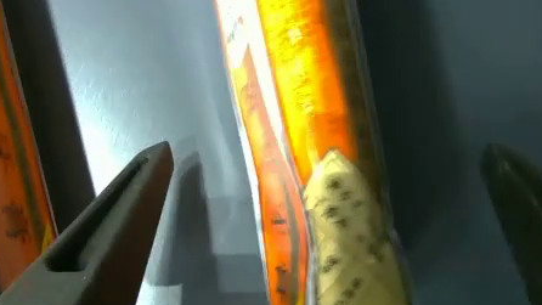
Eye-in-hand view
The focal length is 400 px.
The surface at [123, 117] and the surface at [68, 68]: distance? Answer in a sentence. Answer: That's roughly 1.1 inches.
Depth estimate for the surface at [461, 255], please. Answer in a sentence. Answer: Its depth is about 6.6 inches.
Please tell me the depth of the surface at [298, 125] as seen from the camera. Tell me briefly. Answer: Approximately 4.3 inches.
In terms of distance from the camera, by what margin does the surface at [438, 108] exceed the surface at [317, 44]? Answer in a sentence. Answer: It's 2.7 inches farther away.
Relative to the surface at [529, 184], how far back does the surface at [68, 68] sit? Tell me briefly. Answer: Roughly 2.4 inches farther from the camera.
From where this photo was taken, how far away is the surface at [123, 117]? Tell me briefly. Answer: Looks like 6.2 inches.
